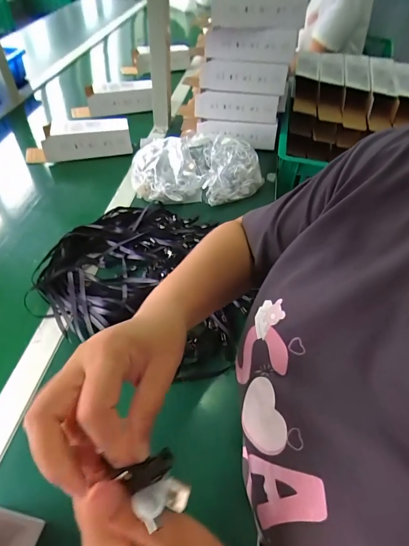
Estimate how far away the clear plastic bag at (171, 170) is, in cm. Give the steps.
Edges: (130, 176), (201, 176)
True size ~ 15.0 cm
Apparent size = 201 - 130 = 71 px
Focal length ~ 320 px
Depth = focal length * true size / apparent size = 320 * 15.0 / 71 = 67.6 cm
